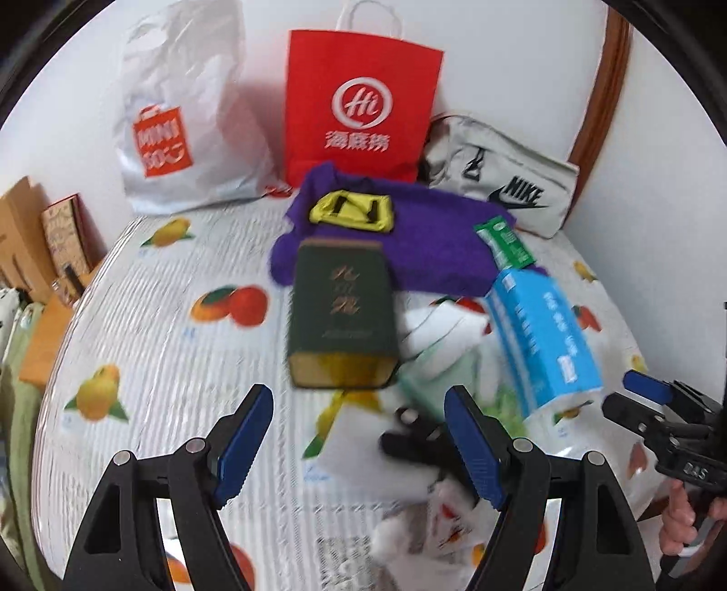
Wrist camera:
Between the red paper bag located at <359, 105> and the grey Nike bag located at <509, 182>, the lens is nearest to the red paper bag.
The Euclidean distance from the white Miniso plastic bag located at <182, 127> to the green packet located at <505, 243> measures 19.0 inches.
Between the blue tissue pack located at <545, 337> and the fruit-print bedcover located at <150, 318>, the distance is 15.7 inches.
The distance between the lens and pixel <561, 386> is 7.5 inches.
